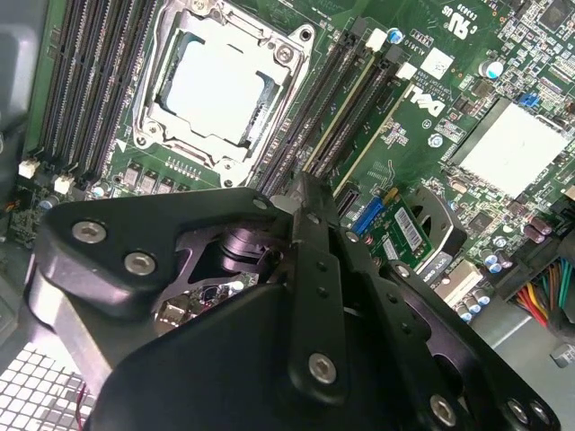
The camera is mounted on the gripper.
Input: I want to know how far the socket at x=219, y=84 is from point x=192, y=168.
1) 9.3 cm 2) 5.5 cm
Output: 2
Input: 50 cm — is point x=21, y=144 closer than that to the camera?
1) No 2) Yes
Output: 2
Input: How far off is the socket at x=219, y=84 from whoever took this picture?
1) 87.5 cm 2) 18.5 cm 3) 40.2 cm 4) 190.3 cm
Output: 2
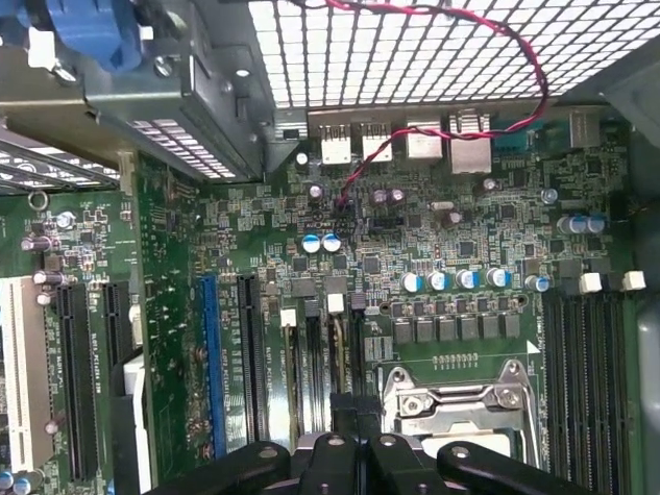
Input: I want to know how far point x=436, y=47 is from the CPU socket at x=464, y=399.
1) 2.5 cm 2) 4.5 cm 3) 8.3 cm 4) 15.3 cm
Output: 4
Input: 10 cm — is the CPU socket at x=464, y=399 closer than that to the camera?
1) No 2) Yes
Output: 1
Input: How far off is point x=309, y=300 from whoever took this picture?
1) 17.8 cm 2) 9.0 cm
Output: 1
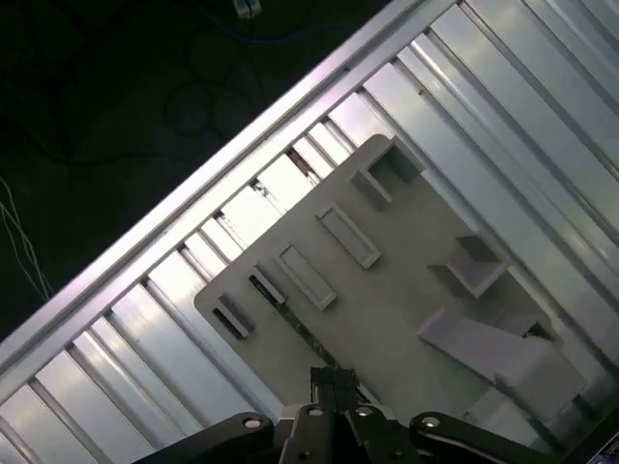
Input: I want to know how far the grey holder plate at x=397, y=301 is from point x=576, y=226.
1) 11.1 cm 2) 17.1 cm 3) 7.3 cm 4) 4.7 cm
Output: 2
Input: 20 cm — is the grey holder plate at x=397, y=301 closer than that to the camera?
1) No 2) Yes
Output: 1
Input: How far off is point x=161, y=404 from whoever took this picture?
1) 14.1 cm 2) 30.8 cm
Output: 2
